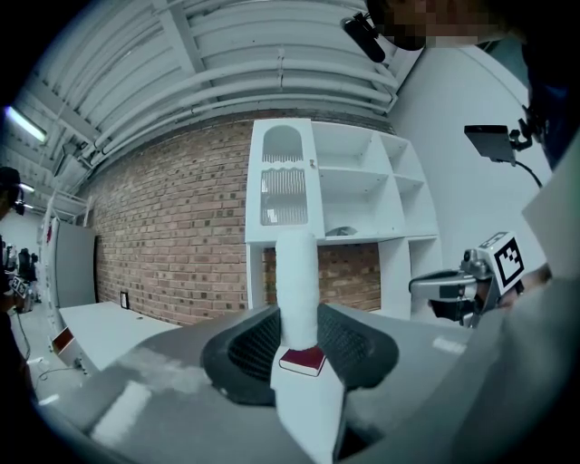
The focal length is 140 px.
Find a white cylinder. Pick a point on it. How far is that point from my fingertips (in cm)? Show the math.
Where the fingertips would meet: pixel (301, 296), depth: about 11.0 cm
White cylinder: pixel (296, 252), depth: about 10.0 cm
Ahead = object depth - fingertip depth = 10.0 - 11.0 = -1.0 cm
Right of the fingertips: about -0.4 cm
Down from the fingertips: about -4.0 cm
Total distance = sqrt(ahead^2 + right^2 + down^2) = sqrt((-1.0)^2 + (-0.4)^2 + (-4.0)^2) = 4.1 cm
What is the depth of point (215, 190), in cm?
84.7
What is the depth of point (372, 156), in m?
0.691
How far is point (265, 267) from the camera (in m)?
0.778
